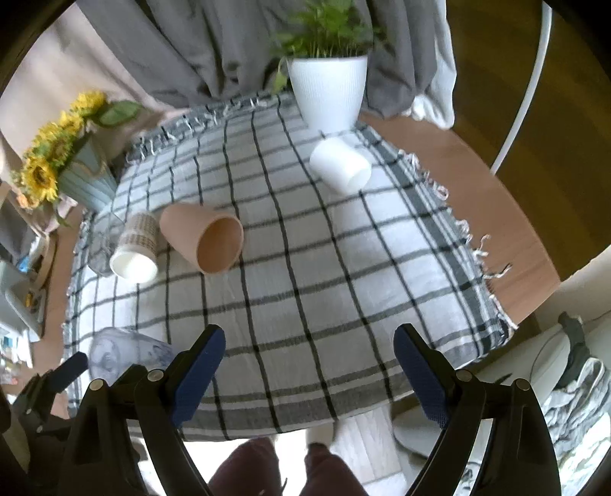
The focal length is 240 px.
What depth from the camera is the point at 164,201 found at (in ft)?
1.181

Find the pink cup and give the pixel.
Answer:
(202, 238)

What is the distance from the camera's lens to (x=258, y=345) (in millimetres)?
240

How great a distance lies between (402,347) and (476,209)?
327 millimetres

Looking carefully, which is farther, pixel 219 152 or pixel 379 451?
pixel 379 451

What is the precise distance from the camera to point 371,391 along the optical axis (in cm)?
20.7

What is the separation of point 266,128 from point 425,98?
36.6 cm

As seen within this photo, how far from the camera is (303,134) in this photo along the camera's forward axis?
401mm

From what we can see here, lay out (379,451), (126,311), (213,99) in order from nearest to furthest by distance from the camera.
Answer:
(126,311) → (213,99) → (379,451)

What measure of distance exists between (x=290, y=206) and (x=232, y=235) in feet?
0.295

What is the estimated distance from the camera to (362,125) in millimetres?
395

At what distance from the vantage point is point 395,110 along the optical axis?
0.401 meters

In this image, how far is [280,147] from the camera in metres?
0.387

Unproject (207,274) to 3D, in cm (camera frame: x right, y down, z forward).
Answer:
(-11.8, 1.4, 25.6)

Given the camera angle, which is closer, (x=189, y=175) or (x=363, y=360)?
(x=363, y=360)

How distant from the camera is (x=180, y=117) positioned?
0.430m

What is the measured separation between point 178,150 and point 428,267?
21.21 inches

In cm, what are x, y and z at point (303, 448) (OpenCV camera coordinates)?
(-2.1, 76.8, 74.6)
